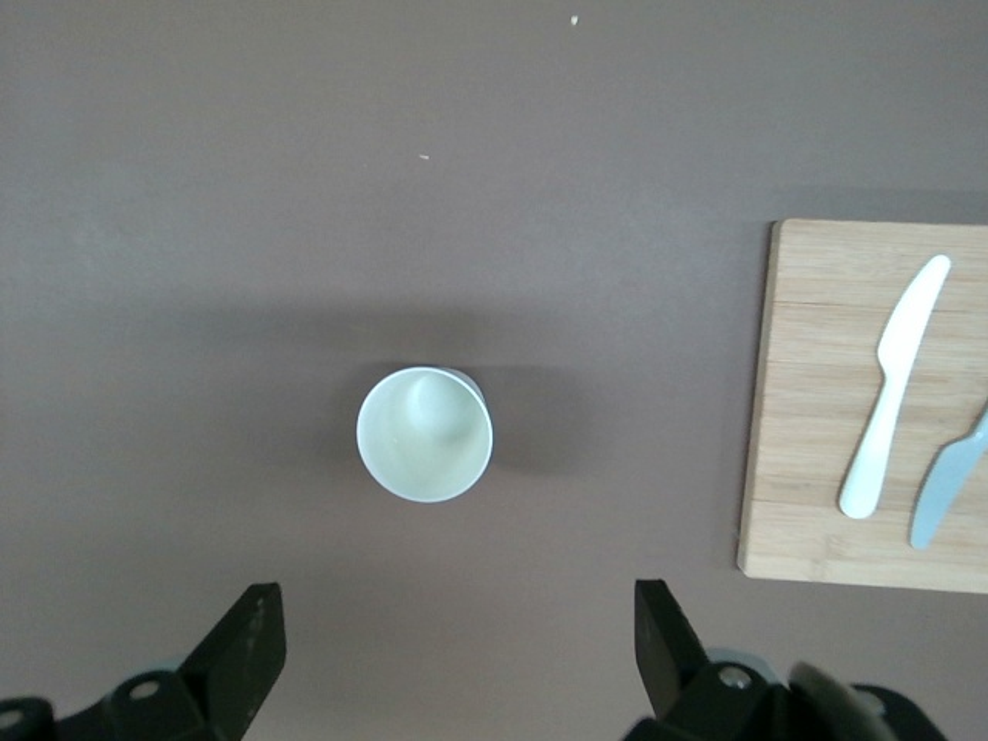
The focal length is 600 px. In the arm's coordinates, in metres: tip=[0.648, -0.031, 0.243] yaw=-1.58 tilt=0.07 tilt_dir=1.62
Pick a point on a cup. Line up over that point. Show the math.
Cup: pixel (423, 420)
Going straight down, the gripper lands at: (502, 417)
Error right in the picture ≈ -0.053 m
Error up in the picture ≈ -0.002 m
Picture right, in the arm's axes = (cos(yaw), sin(yaw)) = (cos(-1.58), sin(-1.58)) = (-0.009, -1.000)
Picture up, in the arm's axes = (-sin(yaw), cos(yaw)) = (1.000, -0.009)
Move = error right * picture right + error up * picture up = -0.053 * (-0.009, -1.000) + (-0.002) * (1.000, -0.009) = (-0.002, 0.053) m
Goal = tip + move = (0.648, -0.031) + (-0.002, 0.053) = (0.646, 0.022) m
Length of the move = sqrt((-0.002)^2 + 0.053^2) = 0.053 m
Lined up before moving (within 0.02 m)? 0.053 >= 0.02, so no
